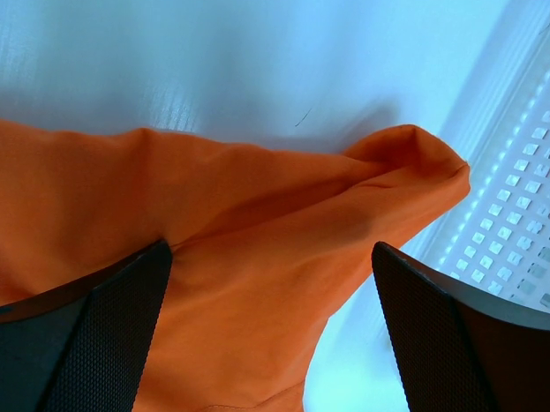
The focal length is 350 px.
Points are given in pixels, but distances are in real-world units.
Query: Can you measure point column 418, row 224 to point column 386, row 86?
Result: Around 0.070 metres.
Query: Please tell me the depth of point column 395, row 373 as seen from the camera.
Result: Around 0.302 metres.
Query: Depth to point column 536, row 239, please.
Result: Around 0.190 metres.
Query: Less than 0.5 metres between the lens and point column 472, row 167? Answer yes or no.
Result: Yes.
Query: what depth is point column 386, row 86 at
Result: Around 0.171 metres.
Query: please estimate depth for point column 513, row 350
Result: Around 0.061 metres.
Query: What's the camera depth reading for point column 418, row 224?
Result: Around 0.164 metres.
Query: what's the real distance point column 536, row 239 to point column 395, row 373
Result: Around 0.175 metres.
